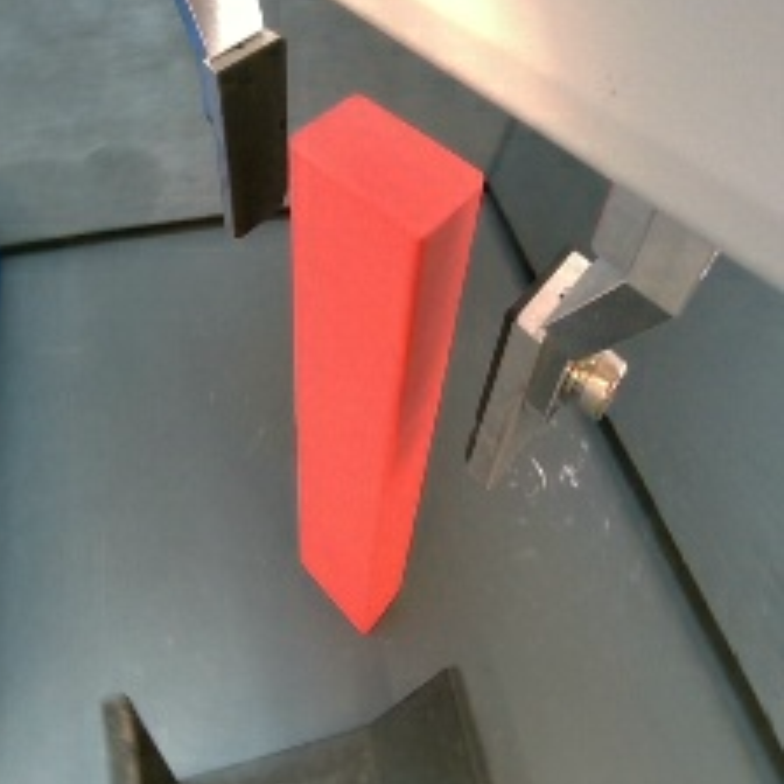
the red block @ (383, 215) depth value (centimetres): 11.6
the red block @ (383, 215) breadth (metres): 0.045
